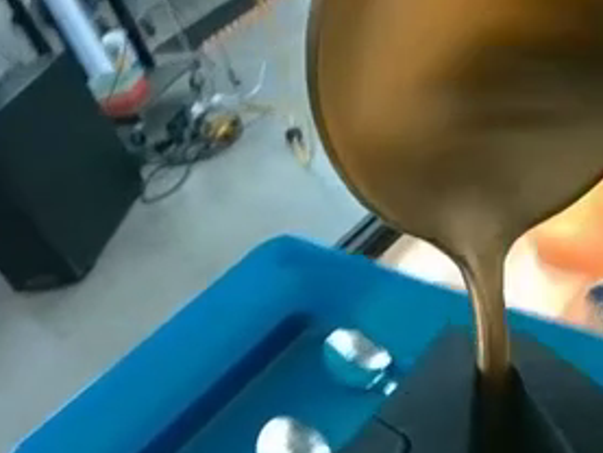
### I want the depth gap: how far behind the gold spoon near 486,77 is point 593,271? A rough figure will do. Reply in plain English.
0.3 m behind.

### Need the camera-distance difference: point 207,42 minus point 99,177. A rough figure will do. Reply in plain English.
by 1.3 m

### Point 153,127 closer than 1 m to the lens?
no

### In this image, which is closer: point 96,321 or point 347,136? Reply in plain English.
Should be point 347,136.

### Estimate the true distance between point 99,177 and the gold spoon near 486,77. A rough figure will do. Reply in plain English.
Best guess: 2.6 m.

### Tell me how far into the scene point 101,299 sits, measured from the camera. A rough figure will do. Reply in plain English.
Depth: 2.3 m.

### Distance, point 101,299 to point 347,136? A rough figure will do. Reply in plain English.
My estimate is 2.3 m.

